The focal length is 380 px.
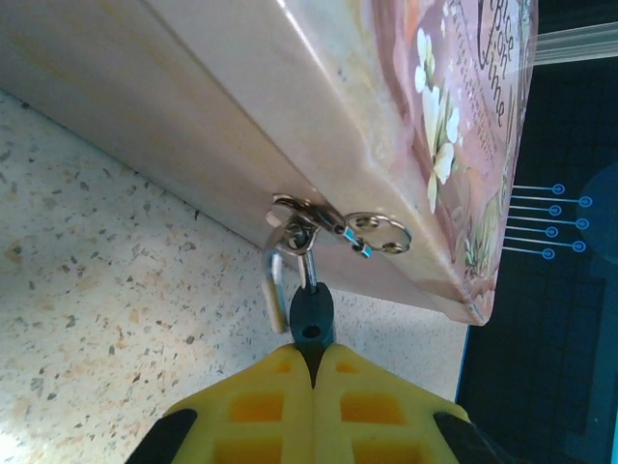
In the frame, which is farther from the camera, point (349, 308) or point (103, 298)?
point (349, 308)

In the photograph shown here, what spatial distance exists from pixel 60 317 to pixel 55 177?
39 mm

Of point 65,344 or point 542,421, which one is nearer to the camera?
point 65,344

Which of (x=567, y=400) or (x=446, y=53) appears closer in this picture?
(x=446, y=53)

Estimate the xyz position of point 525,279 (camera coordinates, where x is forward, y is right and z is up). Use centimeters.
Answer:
(62.0, 36.0, -8.0)

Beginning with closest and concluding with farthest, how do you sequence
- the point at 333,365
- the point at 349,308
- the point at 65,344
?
1. the point at 333,365
2. the point at 65,344
3. the point at 349,308

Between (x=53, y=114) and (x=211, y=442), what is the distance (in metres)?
0.09

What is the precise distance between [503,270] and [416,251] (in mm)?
625

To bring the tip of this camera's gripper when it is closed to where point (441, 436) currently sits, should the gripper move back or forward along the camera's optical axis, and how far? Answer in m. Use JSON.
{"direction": "back", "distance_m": 0.037}

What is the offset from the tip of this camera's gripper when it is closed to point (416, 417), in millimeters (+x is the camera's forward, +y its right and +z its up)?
(-32, 16, 4)

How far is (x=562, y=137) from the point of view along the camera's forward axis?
639 mm

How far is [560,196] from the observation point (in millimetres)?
620

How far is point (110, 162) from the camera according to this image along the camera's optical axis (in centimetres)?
11.2

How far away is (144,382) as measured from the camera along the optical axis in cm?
13.1

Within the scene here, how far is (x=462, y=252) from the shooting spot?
119mm

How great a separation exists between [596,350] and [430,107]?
648 mm

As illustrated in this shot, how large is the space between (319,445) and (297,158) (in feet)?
0.15

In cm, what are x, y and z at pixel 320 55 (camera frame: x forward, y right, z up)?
(5.0, 0.1, 2.4)

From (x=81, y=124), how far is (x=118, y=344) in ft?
0.23

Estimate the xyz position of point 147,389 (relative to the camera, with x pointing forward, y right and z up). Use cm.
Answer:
(13.2, -5.7, -5.6)

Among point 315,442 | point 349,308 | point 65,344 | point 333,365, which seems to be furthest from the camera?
point 349,308

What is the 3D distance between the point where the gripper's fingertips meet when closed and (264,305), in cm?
8.8

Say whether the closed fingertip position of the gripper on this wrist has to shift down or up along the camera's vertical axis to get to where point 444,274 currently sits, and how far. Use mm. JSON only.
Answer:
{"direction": "up", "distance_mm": 21}

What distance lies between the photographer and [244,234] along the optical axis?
14.8 centimetres

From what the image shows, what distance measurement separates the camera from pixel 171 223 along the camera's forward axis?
13.2cm

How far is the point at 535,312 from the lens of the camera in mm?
602

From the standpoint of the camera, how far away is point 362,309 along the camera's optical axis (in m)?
0.27
